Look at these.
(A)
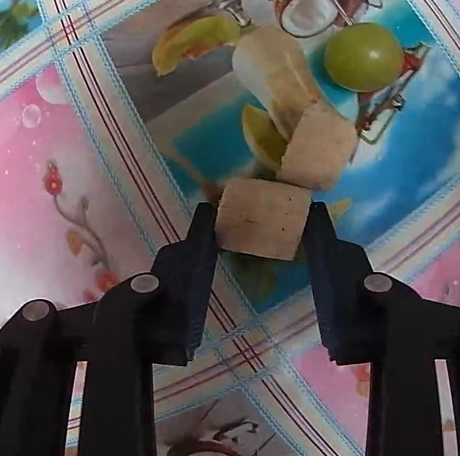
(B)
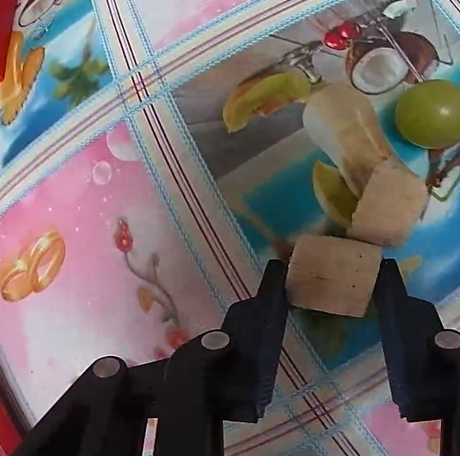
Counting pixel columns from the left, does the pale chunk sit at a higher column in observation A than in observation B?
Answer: no
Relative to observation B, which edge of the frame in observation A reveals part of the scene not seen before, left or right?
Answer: right
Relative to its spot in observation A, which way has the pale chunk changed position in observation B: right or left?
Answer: right
